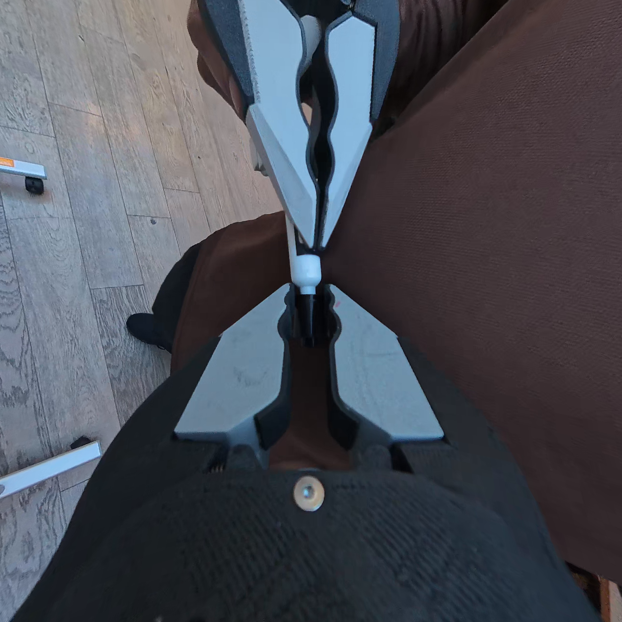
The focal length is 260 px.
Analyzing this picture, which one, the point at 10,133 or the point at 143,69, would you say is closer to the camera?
the point at 10,133

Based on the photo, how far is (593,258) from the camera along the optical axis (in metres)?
0.105

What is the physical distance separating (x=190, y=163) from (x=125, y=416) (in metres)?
1.177

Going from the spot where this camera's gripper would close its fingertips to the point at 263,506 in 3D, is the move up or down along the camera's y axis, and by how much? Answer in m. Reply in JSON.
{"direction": "down", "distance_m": 0.051}

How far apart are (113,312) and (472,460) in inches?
45.85

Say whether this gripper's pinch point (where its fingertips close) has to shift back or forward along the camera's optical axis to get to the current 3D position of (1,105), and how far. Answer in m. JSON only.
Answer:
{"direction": "forward", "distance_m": 0.748}

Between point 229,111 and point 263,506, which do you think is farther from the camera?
point 229,111

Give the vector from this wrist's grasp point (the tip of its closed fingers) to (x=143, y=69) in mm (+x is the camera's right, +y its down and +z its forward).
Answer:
(-818, -1168, 1124)

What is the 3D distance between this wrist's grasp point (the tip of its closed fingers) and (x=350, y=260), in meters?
0.029

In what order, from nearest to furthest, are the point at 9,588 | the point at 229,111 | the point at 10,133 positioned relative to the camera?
1. the point at 9,588
2. the point at 10,133
3. the point at 229,111

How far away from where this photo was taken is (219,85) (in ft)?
0.513

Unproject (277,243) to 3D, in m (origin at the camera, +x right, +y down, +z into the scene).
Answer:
(-0.028, -0.055, 0.213)

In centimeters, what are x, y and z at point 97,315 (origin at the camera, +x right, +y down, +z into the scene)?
(-75.0, 1.5, 91.5)

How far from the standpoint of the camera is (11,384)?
750 millimetres

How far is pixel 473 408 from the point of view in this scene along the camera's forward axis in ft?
0.230

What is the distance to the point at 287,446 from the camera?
0.197 meters

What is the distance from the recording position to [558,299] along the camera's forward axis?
10.9 centimetres

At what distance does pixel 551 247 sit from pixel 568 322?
0.108 feet

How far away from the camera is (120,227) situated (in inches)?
40.67

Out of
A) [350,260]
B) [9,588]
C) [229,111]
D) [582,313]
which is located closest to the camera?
[582,313]

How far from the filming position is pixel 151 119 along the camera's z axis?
1.235 meters

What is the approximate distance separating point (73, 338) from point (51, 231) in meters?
0.383

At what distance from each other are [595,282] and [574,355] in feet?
0.098

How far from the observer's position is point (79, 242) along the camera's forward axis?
0.938m

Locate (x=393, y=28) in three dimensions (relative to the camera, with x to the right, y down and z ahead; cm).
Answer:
(3.9, -13.3, 12.3)

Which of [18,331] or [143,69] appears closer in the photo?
[18,331]

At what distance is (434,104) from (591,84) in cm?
7.5
